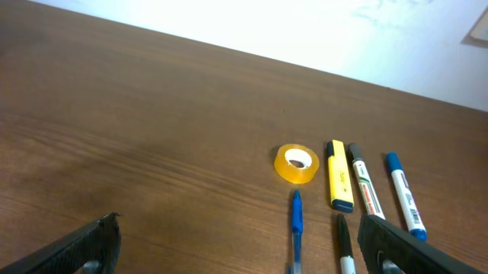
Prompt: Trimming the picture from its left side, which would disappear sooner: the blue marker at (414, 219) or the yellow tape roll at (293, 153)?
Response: The yellow tape roll

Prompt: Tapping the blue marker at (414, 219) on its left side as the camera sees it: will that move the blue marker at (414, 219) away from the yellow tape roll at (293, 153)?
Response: Yes

